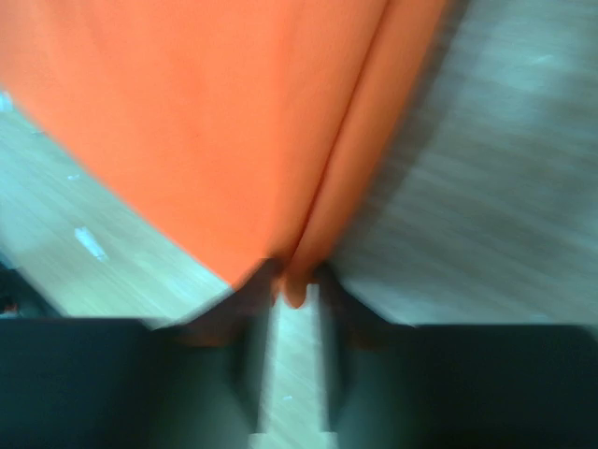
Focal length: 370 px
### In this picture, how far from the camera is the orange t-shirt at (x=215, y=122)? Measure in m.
0.155 meters

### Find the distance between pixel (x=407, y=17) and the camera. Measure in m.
0.093 meters

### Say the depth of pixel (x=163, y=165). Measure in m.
0.190 meters

